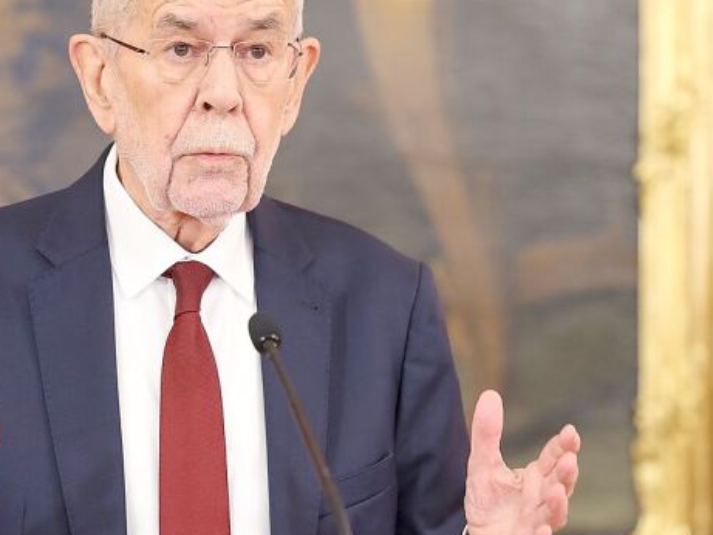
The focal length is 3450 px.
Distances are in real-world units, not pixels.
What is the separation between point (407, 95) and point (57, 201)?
64.0 inches

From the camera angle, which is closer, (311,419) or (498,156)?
(311,419)

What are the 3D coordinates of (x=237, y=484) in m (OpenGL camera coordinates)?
(-0.14, -0.25, -3.98)

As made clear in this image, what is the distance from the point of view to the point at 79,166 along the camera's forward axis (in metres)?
5.69

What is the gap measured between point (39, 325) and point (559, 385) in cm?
196

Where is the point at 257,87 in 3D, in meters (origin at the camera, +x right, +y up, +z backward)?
(-0.12, 0.21, -4.10)

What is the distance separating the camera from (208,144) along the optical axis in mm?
4018

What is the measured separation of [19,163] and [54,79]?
0.49 feet

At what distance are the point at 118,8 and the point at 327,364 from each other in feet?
1.63

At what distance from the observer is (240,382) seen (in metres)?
4.07

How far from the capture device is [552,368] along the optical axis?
582 cm

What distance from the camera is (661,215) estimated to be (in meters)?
5.82

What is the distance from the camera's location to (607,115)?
5.87 metres

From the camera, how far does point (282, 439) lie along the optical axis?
399cm

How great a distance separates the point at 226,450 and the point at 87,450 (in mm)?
165

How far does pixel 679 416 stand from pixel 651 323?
0.54 feet

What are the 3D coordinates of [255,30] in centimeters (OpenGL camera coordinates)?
(-12, 28, -407)

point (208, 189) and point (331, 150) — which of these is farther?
point (331, 150)

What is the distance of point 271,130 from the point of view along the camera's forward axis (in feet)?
13.5

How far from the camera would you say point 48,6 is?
5675 mm

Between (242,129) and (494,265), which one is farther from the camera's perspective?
(494,265)
